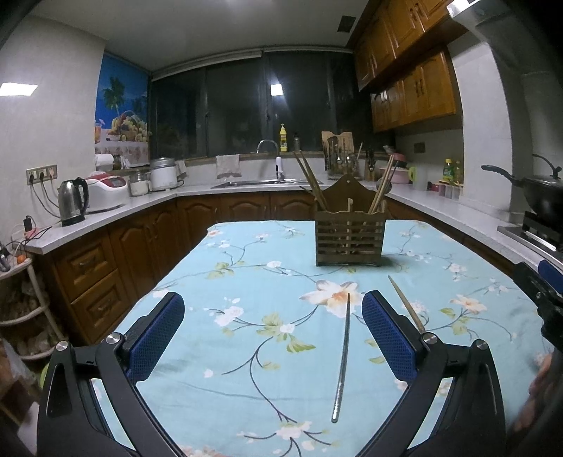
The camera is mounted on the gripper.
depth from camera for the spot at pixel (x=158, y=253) 4 ft.
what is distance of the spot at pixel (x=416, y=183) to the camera 4 ft.
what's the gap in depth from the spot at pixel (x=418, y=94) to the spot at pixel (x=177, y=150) 4 ft.
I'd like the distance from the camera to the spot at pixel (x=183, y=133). 7 ft.
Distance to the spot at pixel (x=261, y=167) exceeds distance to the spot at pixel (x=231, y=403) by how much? 6 ft.
